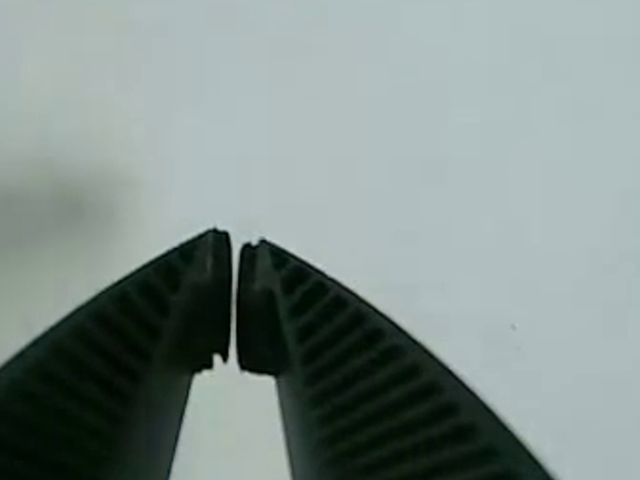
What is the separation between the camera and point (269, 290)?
0.120 metres

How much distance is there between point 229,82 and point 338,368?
2.57 inches

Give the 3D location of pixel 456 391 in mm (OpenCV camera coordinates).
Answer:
(15, 17, 101)

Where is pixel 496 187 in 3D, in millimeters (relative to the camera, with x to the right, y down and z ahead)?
(36, -11, 179)

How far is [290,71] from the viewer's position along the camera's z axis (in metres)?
0.155

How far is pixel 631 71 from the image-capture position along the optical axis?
185 millimetres

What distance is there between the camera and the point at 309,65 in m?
0.156

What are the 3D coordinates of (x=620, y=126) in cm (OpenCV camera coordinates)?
(6.3, -2.4, 18.7)

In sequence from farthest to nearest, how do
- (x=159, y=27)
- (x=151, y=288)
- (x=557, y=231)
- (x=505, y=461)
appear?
(x=557, y=231) > (x=159, y=27) > (x=151, y=288) > (x=505, y=461)

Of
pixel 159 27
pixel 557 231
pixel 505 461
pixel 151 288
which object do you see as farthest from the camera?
pixel 557 231

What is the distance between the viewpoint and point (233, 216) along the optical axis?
0.158 metres

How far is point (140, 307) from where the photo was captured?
112mm

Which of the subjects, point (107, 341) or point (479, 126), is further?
point (479, 126)

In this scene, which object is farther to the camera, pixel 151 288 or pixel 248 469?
pixel 248 469

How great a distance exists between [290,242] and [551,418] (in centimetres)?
7.6

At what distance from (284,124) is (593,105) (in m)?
0.069

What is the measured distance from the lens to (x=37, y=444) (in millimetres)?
90

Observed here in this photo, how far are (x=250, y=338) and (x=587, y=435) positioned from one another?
10.9 cm

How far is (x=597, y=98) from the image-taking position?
18.3 cm

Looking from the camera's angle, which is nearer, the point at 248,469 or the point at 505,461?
the point at 505,461

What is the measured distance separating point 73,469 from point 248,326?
0.135 feet

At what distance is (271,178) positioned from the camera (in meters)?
0.159
